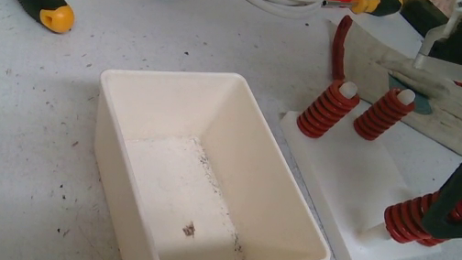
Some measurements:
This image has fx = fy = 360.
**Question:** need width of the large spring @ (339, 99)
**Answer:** 27 mm

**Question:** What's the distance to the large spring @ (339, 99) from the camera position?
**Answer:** 310 mm

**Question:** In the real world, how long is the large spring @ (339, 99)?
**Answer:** 61 mm

